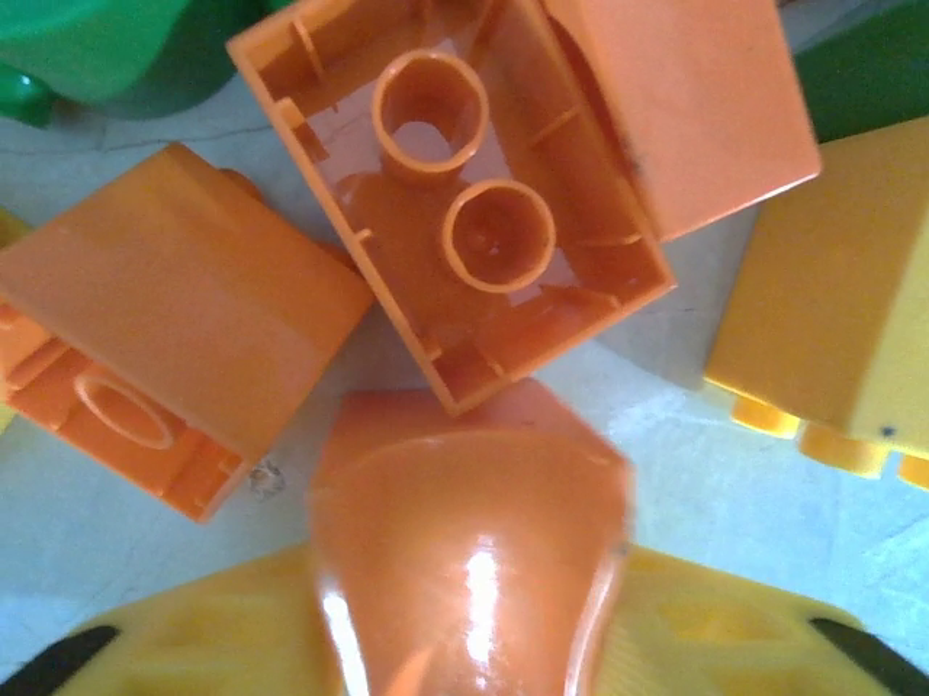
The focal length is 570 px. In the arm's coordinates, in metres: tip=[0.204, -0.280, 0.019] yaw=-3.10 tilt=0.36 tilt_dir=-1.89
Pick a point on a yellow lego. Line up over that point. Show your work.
Yellow lego: at (842, 334)
Going straight down, the gripper lands at: (461, 565)
Gap right in the picture ≈ 0.044 m
Gap up in the picture ≈ 0.039 m
Picture right, in the arm's axes = (cos(yaw), sin(yaw)) = (cos(-3.10), sin(-3.10)) = (-0.999, -0.042)
Picture up, in the arm's axes = (-sin(yaw), cos(yaw)) = (0.042, -0.999)
Move = gap right × picture right + gap up × picture up = 0.044 × (-0.999, -0.042) + 0.039 × (0.042, -0.999) = (-0.042, -0.041) m
New position = tip + move = (0.204, -0.280) + (-0.042, -0.041) = (0.162, -0.321) m
Length of the move = √((-0.042)² + (-0.041)²) = 0.059 m
Lined up before the move (within 0.02 m)? 0.059 ≥ 0.02, so no
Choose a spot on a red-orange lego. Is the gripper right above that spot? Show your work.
Red-orange lego: at (472, 551)
Going straight down, the gripper lands at: (461, 565)
Gap right in the picture ≈ -0.003 m
Gap up in the picture ≈ 0.018 m
Picture right, in the arm's axes = (cos(yaw), sin(yaw)) = (cos(-3.10), sin(-3.10)) = (-0.999, -0.042)
Picture up, in the arm's axes = (-sin(yaw), cos(yaw)) = (0.042, -0.999)
Move = gap right × picture right + gap up × picture up = -0.003 × (-0.999, -0.042) + 0.018 × (0.042, -0.999) = (0.004, -0.018) m
New position = tip + move = (0.204, -0.280) + (0.004, -0.018) = (0.208, -0.298) m
Length of the move = √(0.004² + (-0.018)²) = 0.018 m
Lined up (within 0.02 m)? 0.018 < 0.02, so yes
